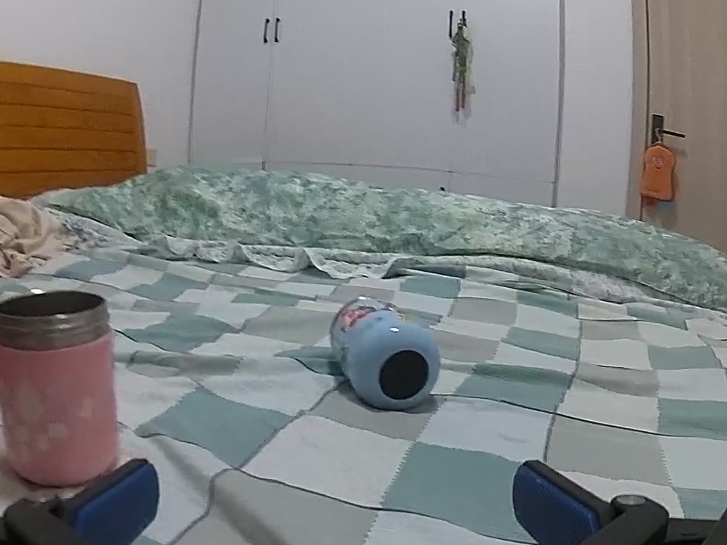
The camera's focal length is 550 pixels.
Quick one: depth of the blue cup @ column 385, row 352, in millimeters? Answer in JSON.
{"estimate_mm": 456}
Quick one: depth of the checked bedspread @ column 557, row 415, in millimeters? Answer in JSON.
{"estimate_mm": 461}
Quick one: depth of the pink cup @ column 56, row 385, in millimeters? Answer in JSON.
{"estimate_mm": 288}
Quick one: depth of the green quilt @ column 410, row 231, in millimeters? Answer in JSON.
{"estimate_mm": 1069}
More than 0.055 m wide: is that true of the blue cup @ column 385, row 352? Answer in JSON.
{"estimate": true}
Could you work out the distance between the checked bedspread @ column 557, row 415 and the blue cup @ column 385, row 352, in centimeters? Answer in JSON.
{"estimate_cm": 16.9}
